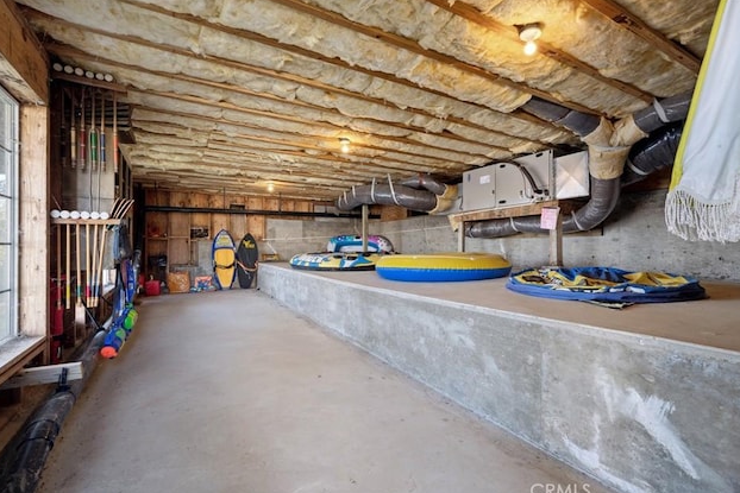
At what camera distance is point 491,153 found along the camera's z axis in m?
4.11

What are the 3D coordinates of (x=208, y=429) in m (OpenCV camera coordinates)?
(-0.85, 0.97, 1.77)

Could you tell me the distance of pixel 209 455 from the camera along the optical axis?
1.55 m

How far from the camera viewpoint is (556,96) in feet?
8.33

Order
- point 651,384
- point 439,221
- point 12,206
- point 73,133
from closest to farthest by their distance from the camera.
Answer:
point 651,384 → point 12,206 → point 73,133 → point 439,221

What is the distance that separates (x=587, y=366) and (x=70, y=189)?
127 inches

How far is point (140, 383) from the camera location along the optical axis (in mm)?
2355

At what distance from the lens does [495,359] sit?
1.86 metres

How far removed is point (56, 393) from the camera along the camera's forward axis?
1.88 m

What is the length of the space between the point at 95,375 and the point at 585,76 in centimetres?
405

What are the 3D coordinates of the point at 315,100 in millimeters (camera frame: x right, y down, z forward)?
(-428, -1153, 2653)

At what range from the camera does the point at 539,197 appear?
388 cm

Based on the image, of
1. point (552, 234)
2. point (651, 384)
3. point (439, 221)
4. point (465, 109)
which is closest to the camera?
point (651, 384)

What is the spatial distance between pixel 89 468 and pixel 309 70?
2.41 meters

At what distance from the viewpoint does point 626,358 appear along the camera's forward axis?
1364 millimetres

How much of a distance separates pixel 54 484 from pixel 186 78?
2.34 meters

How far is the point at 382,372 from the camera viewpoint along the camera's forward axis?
260 cm

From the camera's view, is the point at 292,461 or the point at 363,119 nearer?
the point at 292,461

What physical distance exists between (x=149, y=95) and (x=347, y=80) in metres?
1.54

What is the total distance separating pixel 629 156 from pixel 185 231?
7.59 metres

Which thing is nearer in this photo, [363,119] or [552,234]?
[363,119]

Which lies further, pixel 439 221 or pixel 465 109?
pixel 439 221

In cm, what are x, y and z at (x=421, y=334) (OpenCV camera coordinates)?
(37, 63, 242)
